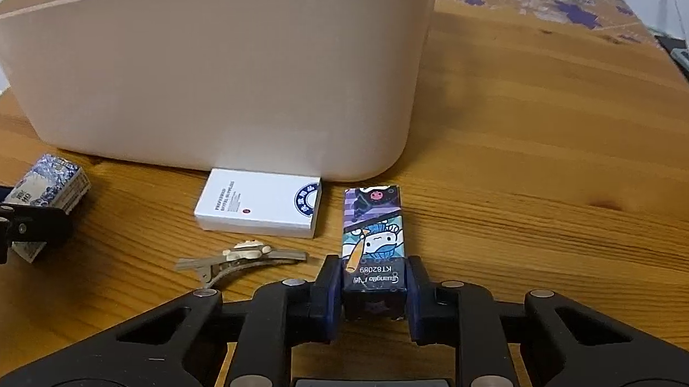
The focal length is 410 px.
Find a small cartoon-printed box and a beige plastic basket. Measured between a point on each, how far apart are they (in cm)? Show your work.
Small cartoon-printed box: at (375, 286), depth: about 12.2 cm
Beige plastic basket: at (260, 39), depth: about 14.7 cm
Gap across the image: about 9.7 cm
Depth gap = 14.7 - 12.2 = 2.5 cm
Distance = sqrt(gap across the image^2 + depth gap^2) = sqrt(9.7^2 + 2.5^2) = 10.0 cm
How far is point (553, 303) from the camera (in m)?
0.085
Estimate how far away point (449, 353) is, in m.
0.156
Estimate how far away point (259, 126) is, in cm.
18.1
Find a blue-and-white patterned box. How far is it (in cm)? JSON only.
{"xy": [56, 182], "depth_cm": 18.2}
